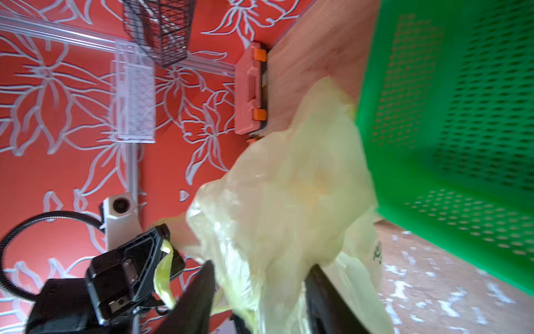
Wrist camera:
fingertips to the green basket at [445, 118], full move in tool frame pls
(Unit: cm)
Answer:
22.1 centimeters right, 3.1 centimeters up and 16.3 centimeters forward in the gripper frame.
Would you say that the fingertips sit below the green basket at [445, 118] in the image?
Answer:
Yes.
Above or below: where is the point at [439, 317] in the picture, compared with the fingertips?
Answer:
In the picture, the point at [439, 317] is below the fingertips.
